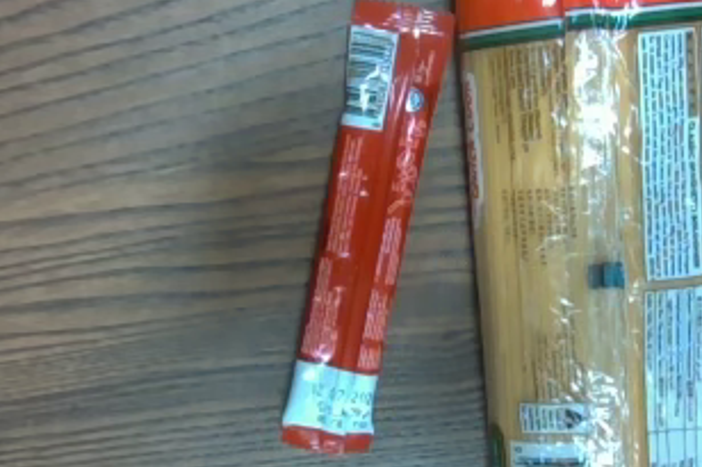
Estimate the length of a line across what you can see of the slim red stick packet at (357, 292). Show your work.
Actual span ~ 15.6 cm
Edge pixels: (330, 452), (406, 5)
Span in the image = sqrt((406 - 330)**2 + (452 - 5)**2) = 453 px
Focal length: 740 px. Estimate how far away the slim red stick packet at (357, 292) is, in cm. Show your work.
Depth = focal length * actual span / span in the image = 740 * 15.6 / 453 = 25.5 cm
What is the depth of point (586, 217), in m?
0.224
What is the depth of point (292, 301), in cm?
26.4
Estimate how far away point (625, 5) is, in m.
0.208
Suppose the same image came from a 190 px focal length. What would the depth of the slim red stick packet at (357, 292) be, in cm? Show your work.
Depth = focal length * actual span / span in the image = 190 * 15.6 / 453 = 6.5 cm
